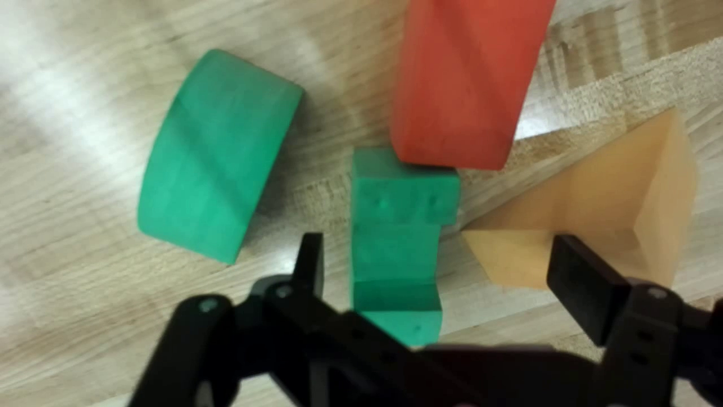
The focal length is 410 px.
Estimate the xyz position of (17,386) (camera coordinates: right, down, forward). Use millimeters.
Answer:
(-182, 97, 219)

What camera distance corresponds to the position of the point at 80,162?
0.174m

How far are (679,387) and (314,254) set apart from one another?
25.1 cm

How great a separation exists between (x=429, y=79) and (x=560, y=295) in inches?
3.65

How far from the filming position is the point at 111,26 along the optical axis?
0.154m

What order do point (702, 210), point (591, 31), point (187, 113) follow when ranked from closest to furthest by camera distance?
point (187, 113) < point (591, 31) < point (702, 210)

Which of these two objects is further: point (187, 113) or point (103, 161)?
point (103, 161)

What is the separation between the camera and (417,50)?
0.128 m

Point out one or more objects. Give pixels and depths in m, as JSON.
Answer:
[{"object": "orange triangular block", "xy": [599, 191], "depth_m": 0.159}, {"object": "red block", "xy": [463, 85], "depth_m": 0.128}, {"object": "curved notch", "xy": [395, 254], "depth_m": 0.170}, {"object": "green half-round block", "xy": [220, 159], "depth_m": 0.136}]

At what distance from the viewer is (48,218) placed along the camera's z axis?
18.3cm

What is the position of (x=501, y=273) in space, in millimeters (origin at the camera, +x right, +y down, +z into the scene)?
(66, 33, 196)

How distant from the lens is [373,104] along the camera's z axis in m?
0.169

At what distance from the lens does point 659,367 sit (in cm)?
8.1

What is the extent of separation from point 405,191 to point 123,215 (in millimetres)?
126

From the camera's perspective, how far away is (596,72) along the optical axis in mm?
167

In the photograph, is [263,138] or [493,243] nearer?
[263,138]

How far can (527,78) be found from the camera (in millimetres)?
127

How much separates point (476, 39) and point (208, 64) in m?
0.090
